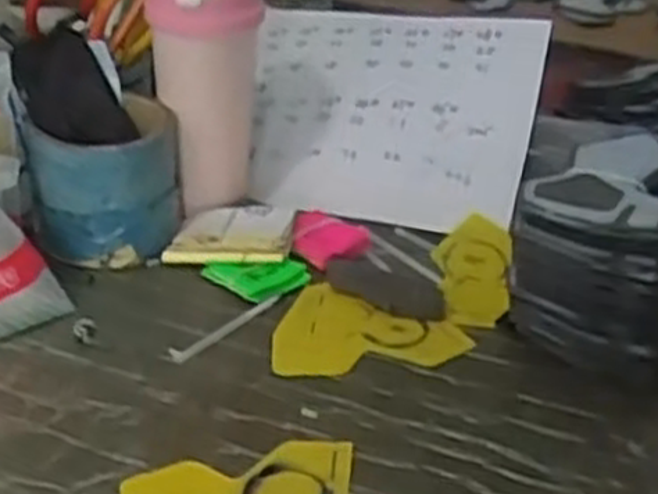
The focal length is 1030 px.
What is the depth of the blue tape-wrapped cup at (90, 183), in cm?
79.7
